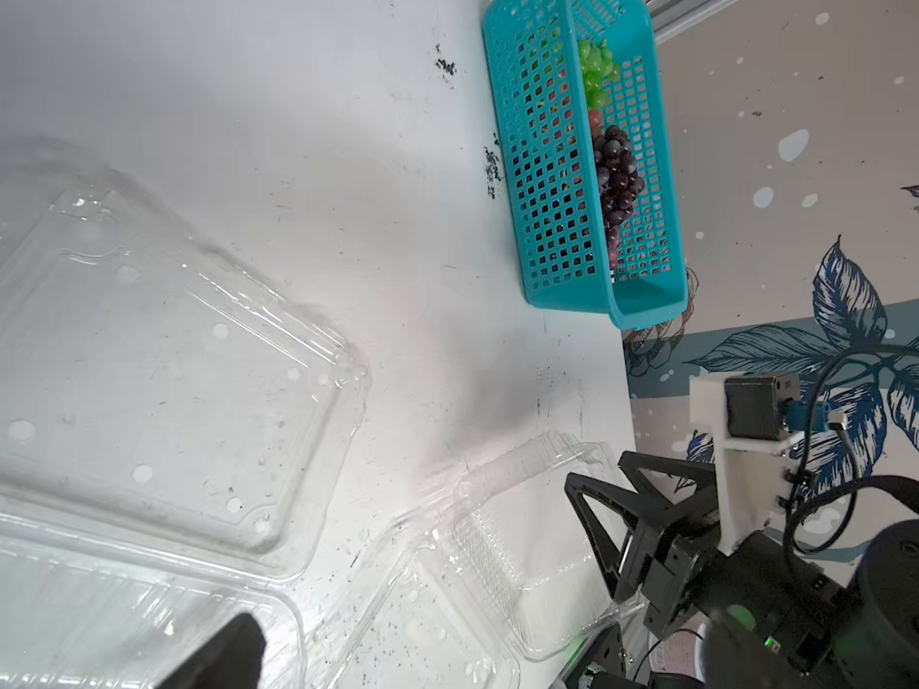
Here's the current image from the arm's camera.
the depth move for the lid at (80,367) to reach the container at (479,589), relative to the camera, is farther
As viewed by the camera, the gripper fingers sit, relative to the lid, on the right.
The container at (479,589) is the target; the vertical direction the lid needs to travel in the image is down.
